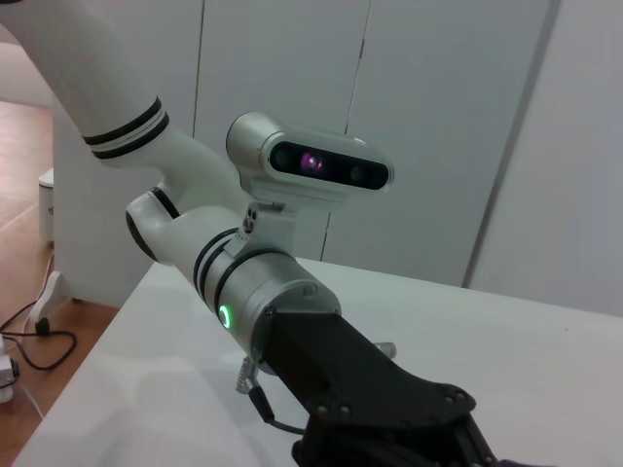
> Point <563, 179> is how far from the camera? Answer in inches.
42.4 inches.
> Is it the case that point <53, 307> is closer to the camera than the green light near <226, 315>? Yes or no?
No.
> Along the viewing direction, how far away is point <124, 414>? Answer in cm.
43.9 centimetres.
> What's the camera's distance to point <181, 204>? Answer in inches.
16.6 inches.
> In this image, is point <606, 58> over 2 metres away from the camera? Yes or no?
No.
